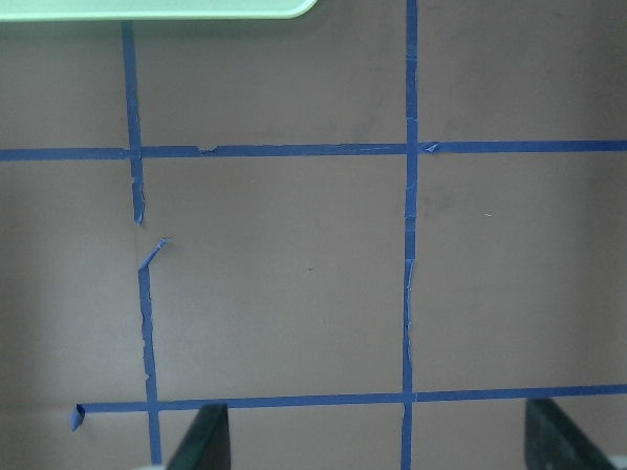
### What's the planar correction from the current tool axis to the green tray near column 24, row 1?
Left 27.3 centimeters / up 22.6 centimeters

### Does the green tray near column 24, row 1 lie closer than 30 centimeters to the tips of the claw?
No

